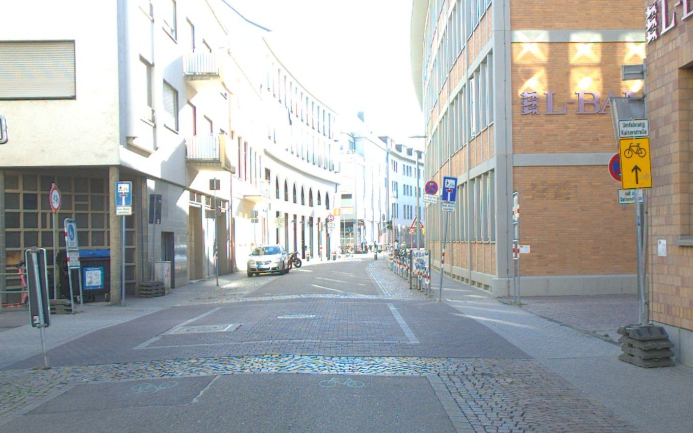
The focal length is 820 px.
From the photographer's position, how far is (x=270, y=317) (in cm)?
1678

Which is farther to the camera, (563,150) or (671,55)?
(563,150)

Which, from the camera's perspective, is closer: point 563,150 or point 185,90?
point 563,150

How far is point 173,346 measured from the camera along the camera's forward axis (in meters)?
12.8

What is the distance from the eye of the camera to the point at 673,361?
1004 centimetres

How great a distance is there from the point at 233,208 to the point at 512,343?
107ft

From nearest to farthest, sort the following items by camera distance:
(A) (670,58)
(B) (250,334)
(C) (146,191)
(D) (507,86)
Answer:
(A) (670,58)
(B) (250,334)
(D) (507,86)
(C) (146,191)

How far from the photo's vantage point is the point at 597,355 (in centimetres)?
1106

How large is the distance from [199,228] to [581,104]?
18.2 metres

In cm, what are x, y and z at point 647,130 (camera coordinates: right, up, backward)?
(386, 105, -1046)

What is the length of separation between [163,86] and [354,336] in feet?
55.3

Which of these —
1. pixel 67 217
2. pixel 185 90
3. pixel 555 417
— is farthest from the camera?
pixel 185 90

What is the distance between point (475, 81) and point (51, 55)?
12652 mm

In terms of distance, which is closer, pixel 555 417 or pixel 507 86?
pixel 555 417

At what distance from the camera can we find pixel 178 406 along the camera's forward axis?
7770mm

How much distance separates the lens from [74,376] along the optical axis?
10.2 metres

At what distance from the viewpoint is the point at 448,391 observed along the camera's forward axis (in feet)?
28.0

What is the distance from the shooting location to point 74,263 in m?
20.0

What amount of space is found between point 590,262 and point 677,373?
522 inches

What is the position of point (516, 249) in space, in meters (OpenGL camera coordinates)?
(4.24, -0.77, -20.39)

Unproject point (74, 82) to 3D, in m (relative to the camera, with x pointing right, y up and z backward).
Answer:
(-7.36, 3.46, -22.69)

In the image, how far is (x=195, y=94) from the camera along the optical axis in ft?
109

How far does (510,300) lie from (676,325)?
10.5m
